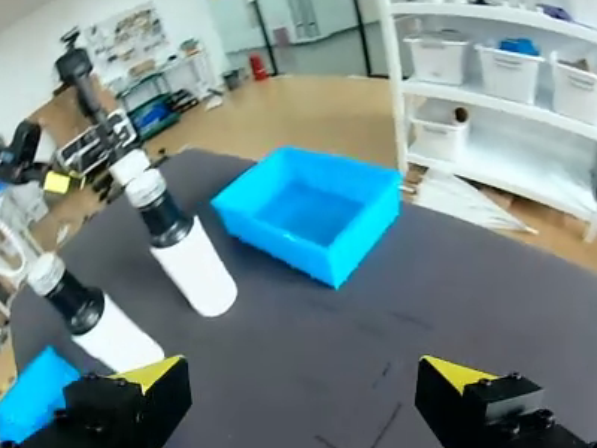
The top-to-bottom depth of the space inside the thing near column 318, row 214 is 6.9 cm.
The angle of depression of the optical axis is 39 degrees.
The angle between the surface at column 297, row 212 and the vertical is 88 degrees.
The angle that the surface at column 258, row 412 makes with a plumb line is 90 degrees.
